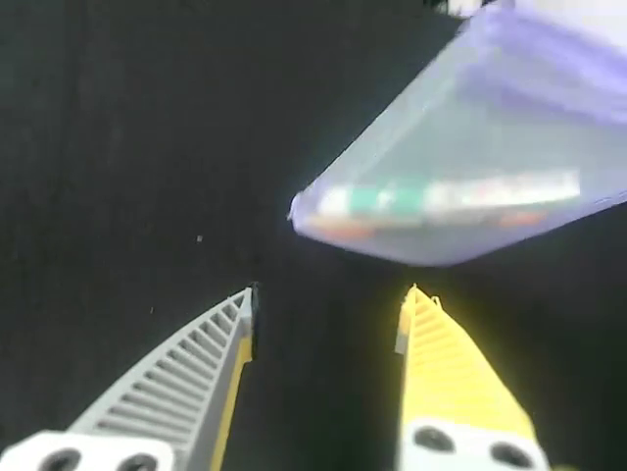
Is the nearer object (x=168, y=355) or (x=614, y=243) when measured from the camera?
(x=168, y=355)

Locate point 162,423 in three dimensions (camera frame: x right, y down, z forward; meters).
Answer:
(-0.025, 0.035, 0.081)

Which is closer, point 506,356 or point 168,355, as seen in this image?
point 168,355

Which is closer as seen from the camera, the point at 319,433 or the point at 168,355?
the point at 168,355

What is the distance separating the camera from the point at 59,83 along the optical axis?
321 mm

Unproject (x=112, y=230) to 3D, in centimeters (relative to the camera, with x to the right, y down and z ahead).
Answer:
(-13.2, 0.0, 31.0)

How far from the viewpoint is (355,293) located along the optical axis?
1.091 ft

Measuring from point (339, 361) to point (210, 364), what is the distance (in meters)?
0.24

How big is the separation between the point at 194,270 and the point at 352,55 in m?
0.21

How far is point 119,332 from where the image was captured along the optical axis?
30.0cm

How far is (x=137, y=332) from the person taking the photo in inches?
11.87

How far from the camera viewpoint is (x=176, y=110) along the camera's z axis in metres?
0.33

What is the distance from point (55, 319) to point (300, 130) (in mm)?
217

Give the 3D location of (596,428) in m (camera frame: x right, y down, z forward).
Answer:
(0.230, 0.155, 0.347)

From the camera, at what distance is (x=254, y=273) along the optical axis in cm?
32.2

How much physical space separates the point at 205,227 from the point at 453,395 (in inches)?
10.08

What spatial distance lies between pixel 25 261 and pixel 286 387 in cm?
19.5

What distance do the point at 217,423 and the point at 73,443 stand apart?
0.03 metres

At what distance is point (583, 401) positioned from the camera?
1.145 feet

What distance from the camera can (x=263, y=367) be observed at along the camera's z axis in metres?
0.31

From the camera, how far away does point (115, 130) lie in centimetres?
32.2
